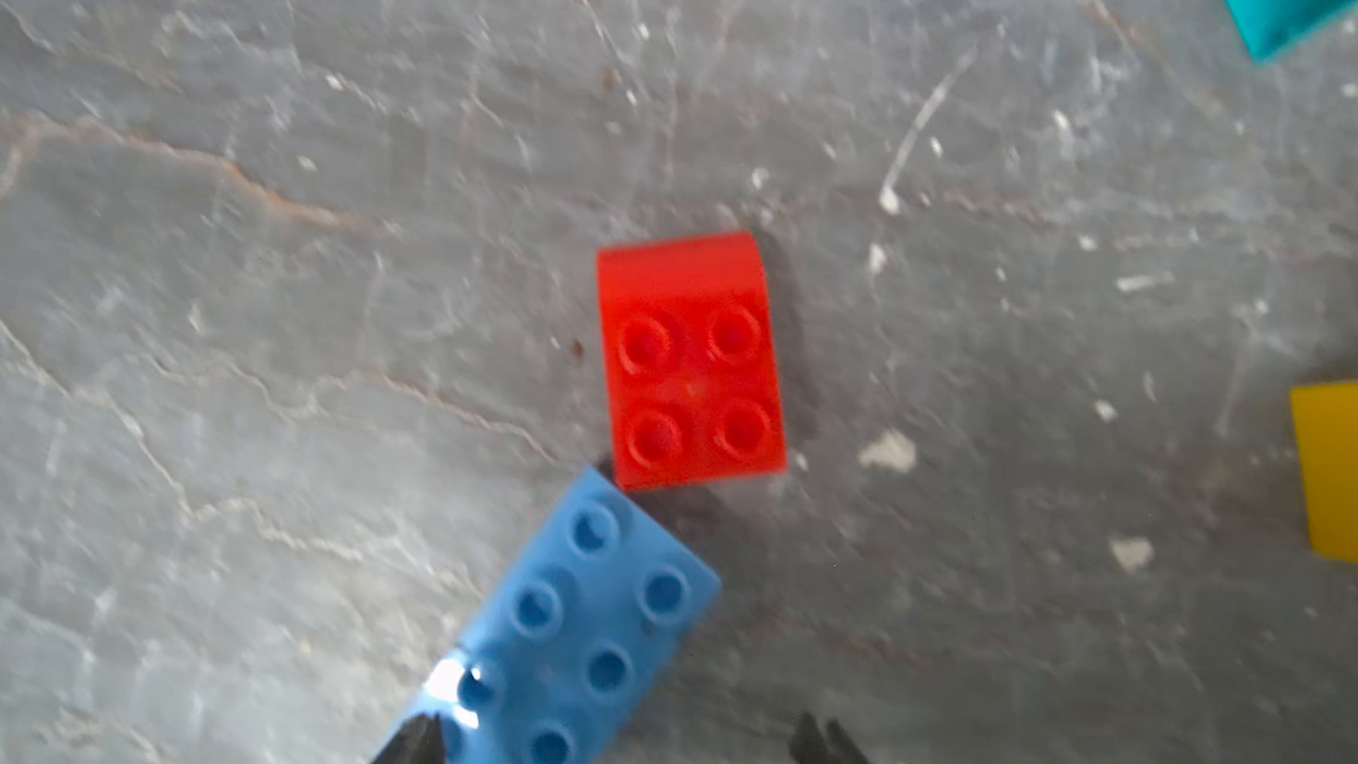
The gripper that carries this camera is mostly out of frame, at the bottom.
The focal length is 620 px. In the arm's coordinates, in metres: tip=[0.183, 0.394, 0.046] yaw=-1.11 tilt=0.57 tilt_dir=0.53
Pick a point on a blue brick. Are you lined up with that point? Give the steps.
Blue brick: pixel (570, 662)
Where the gripper would land: (635, 715)
Offset right in the picture ≈ -0.012 m
Offset up in the picture ≈ 0.008 m
Picture right, in the arm's axes = (cos(yaw), sin(yaw)) = (cos(-1.11), sin(-1.11)) = (0.445, -0.896)
Picture up, in the arm's axes = (-sin(yaw), cos(yaw)) = (0.896, 0.445)
Move = offset right × picture right + offset up × picture up = -0.012 × (0.445, -0.896) + 0.008 × (0.896, 0.445) = (0.002, 0.014) m
Goal = tip + move = (0.183, 0.394) + (0.002, 0.014) = (0.185, 0.408) m
Length of the move = √(0.002² + 0.014²) = 0.014 m
Lined up (within 0.02 m)? 0.014 < 0.02, so yes
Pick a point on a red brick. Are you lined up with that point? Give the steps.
Red brick: pixel (691, 357)
Where the gripper would land: (635, 715)
Offset right in the picture ≈ 0.010 m
Offset up in the picture ≈ 0.058 m
Picture right, in the arm's axes = (cos(yaw), sin(yaw)) = (cos(-1.11), sin(-1.11)) = (0.445, -0.896)
Picture up, in the arm's axes = (-sin(yaw), cos(yaw)) = (0.896, 0.445)
Move = offset right × picture right + offset up × picture up = 0.010 × (0.445, -0.896) + 0.058 × (0.896, 0.445) = (0.056, 0.017) m
Goal = tip + move = (0.183, 0.394) + (0.056, 0.017) = (0.239, 0.411) m
Length of the move = √(0.056² + 0.017²) = 0.059 m
Lined up (within 0.02 m)? 0.059 ≥ 0.02, so no
